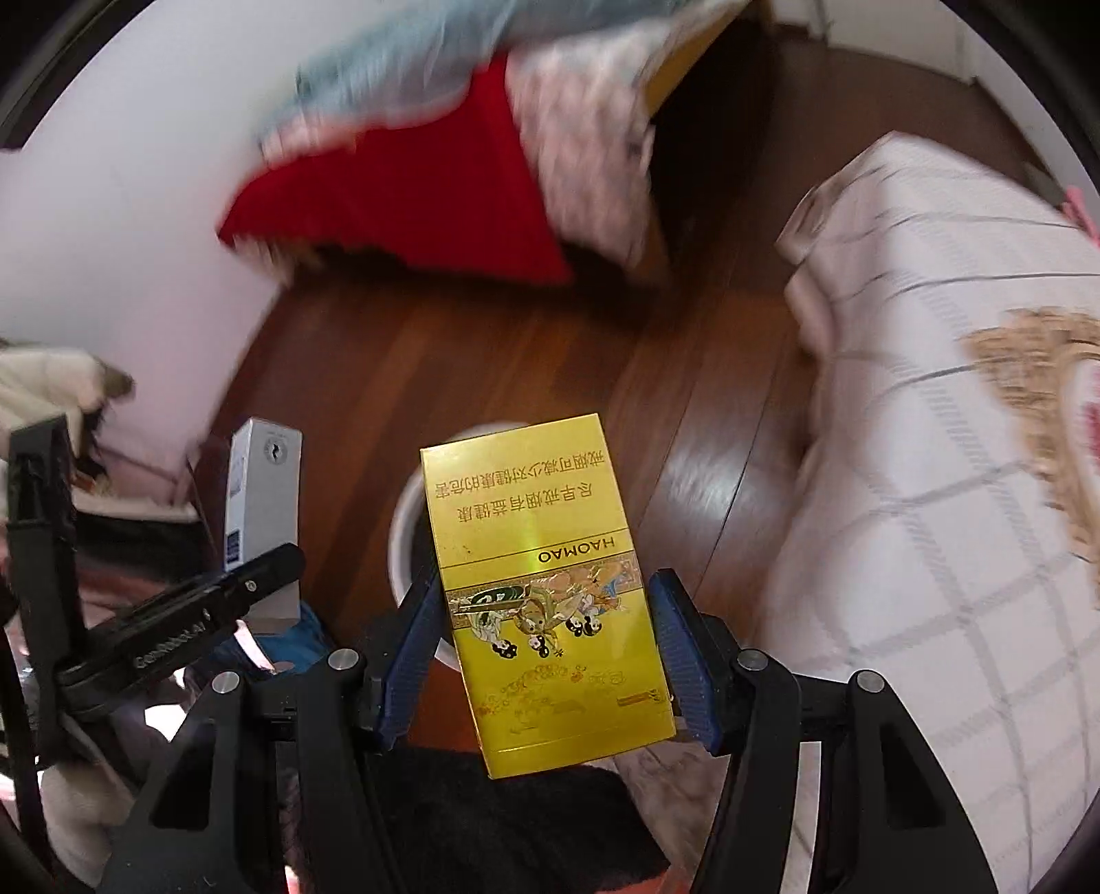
Q: How wide should I open the fingers to get around the flat yellow HAOMAO box at pixel [544, 585]? A rough figure will do. Say it as you would aloud.
A: Five centimetres.
Q: From the camera's point of view, is the bin at pixel [406, 523] or the flat yellow HAOMAO box at pixel [544, 585] farther away?
A: The bin.
